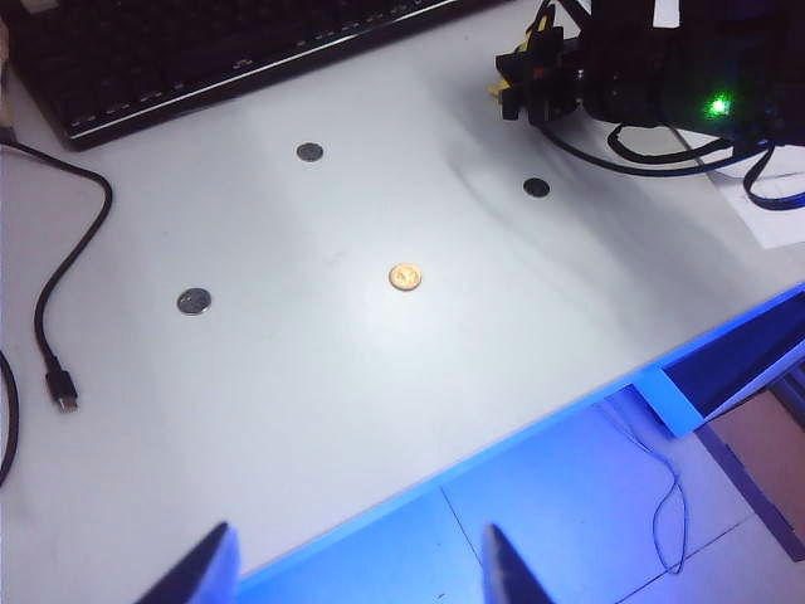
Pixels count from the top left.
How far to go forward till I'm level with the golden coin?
Roughly 25.5 centimetres.

